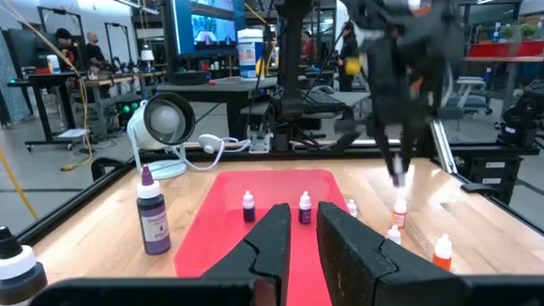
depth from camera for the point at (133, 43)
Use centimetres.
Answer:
Approximately 476.9cm
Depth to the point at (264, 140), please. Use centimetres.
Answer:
Approximately 89.2cm
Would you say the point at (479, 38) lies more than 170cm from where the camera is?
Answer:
Yes
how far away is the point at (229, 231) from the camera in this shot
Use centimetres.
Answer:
Approximately 45.9cm
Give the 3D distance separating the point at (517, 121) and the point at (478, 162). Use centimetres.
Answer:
Approximately 13.2cm
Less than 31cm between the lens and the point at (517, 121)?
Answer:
No
